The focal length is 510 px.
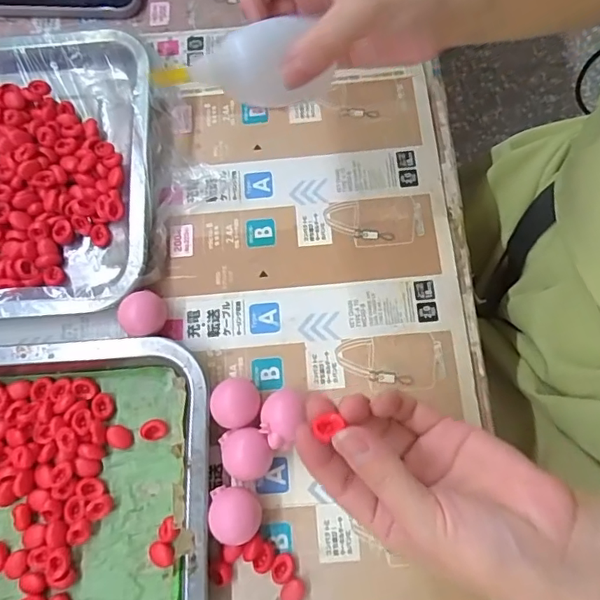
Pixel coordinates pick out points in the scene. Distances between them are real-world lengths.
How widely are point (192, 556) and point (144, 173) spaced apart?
0.235 meters

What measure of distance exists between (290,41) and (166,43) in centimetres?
19.7

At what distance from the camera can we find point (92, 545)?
1.042ft

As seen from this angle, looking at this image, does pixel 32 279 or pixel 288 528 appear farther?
pixel 32 279

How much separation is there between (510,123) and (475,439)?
3.683 feet

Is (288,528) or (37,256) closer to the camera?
(288,528)

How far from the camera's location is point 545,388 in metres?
0.357

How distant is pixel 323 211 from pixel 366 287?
0.203 ft

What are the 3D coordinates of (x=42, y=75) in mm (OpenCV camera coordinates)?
(-197, -173, 386)

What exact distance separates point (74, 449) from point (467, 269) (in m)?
0.269

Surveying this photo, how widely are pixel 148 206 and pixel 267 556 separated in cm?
22.6

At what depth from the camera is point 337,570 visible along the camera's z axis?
30.4 centimetres

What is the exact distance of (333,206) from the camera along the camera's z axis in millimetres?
353

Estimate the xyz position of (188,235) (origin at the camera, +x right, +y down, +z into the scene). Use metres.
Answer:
(-0.077, -0.046, 0.355)

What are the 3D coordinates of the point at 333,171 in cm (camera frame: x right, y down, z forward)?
(2.4, -9.3, 35.8)

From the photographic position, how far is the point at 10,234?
13.90 inches

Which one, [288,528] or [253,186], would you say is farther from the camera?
[253,186]

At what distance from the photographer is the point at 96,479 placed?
12.65 inches

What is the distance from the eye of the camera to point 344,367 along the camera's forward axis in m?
0.328

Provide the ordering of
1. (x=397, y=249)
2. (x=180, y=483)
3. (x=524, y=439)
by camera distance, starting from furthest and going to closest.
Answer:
(x=524, y=439) → (x=397, y=249) → (x=180, y=483)

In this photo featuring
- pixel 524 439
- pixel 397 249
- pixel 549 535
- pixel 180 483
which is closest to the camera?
pixel 549 535

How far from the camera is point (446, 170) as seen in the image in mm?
354

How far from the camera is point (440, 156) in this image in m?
0.357
